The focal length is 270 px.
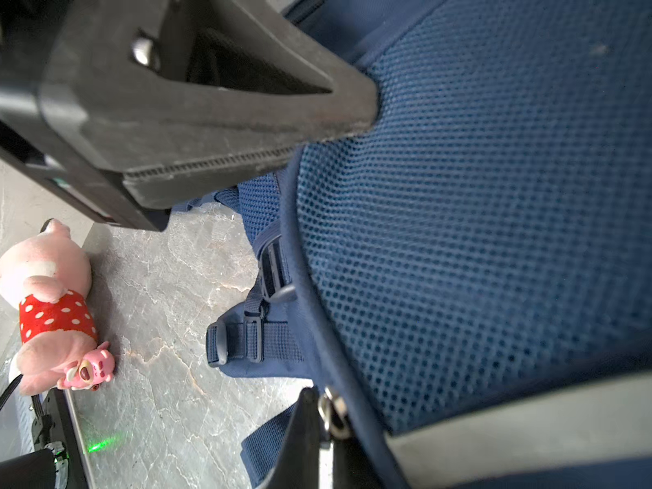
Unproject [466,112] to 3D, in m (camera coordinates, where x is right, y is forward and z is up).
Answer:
(0.040, 0.077, 0.035)

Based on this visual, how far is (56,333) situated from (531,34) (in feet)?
1.47

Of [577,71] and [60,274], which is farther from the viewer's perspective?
[60,274]

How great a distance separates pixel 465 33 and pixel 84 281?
48.5 cm

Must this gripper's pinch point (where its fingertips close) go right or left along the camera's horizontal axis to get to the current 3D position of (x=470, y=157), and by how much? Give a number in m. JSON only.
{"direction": "right", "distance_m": 0.039}

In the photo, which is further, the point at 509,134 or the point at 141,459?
the point at 141,459

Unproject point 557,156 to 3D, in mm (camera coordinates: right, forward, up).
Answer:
(53, 62, 19)

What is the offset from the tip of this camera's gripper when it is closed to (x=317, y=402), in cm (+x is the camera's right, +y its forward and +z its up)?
(-0.2, -1.2, 0.6)

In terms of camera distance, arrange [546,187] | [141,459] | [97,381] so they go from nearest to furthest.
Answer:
[546,187], [141,459], [97,381]

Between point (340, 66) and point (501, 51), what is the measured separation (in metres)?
0.04

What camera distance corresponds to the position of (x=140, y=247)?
1.139 ft

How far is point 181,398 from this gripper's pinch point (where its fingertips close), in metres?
0.23

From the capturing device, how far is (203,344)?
263 millimetres

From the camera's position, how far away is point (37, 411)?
37.3 cm

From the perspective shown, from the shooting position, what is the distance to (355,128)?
0.09 m

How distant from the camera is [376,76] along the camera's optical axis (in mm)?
93

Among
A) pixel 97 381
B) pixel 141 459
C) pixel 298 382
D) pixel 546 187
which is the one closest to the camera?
pixel 546 187

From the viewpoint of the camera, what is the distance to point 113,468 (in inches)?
11.55

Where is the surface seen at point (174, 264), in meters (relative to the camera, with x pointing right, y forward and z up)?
(-0.169, 0.307, -0.021)

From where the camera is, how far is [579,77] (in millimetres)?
64

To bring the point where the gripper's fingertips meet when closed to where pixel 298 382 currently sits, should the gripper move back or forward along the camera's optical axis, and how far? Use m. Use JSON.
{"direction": "forward", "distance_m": 0.112}

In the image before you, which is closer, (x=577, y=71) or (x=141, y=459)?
(x=577, y=71)

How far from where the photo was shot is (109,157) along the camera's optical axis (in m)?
0.07

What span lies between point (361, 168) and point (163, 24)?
0.205 ft

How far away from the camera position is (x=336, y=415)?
8.1 cm
